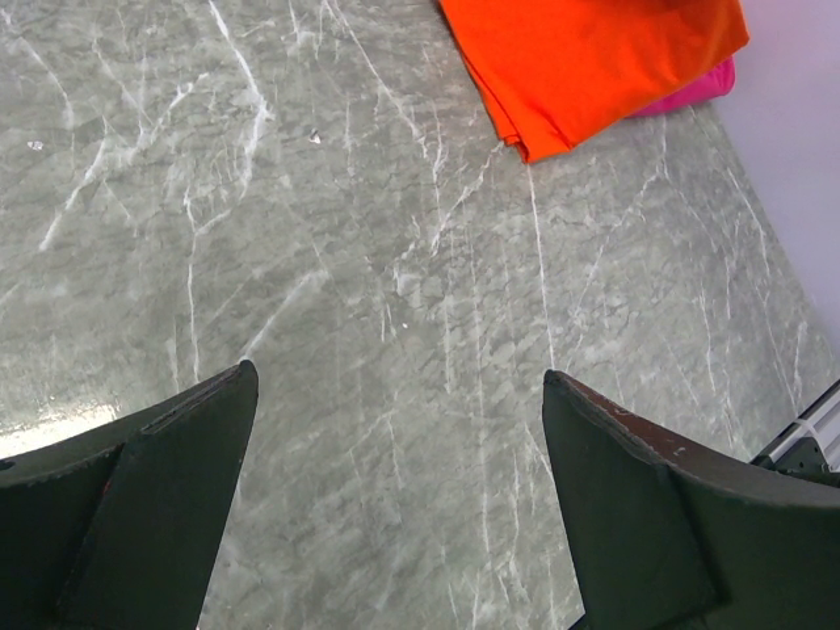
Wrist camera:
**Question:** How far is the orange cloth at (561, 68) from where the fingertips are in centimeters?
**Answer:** 45 cm.

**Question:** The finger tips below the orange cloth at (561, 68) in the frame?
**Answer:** Yes.

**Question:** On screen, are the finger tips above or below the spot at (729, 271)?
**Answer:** Below.

